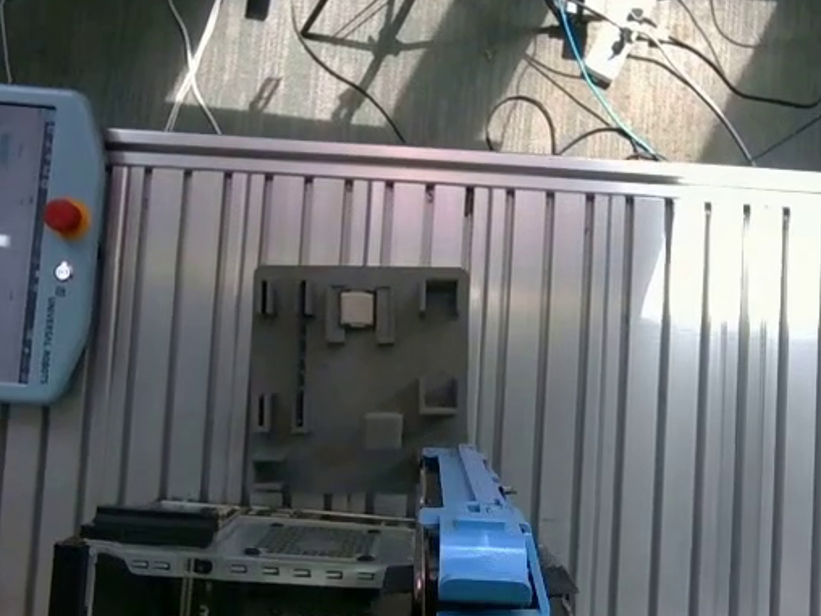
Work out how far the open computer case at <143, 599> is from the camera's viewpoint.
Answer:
57.9 cm.
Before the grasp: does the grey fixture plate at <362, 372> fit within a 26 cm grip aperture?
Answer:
Yes.
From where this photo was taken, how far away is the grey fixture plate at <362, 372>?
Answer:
61.4 cm.
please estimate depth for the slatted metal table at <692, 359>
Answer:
63.3 cm.
